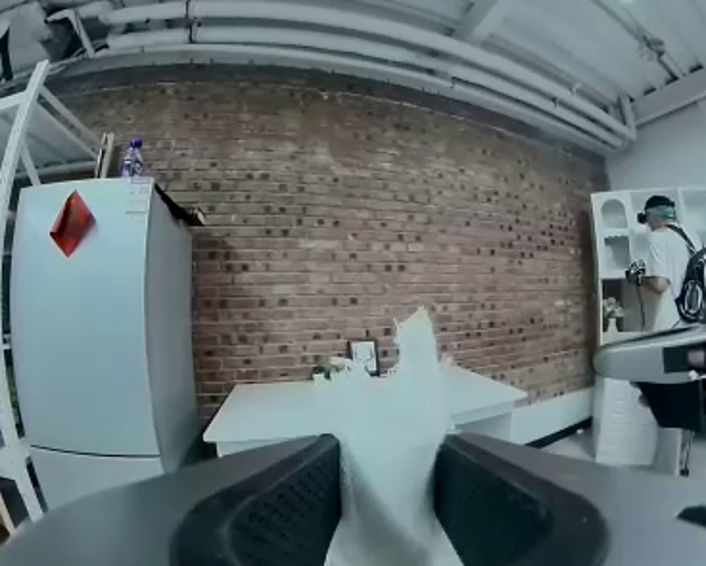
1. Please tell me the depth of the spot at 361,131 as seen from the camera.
5.4 feet
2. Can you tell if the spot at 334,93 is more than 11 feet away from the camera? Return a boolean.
false
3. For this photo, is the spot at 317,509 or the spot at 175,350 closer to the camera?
the spot at 317,509
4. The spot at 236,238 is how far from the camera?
4.7 feet
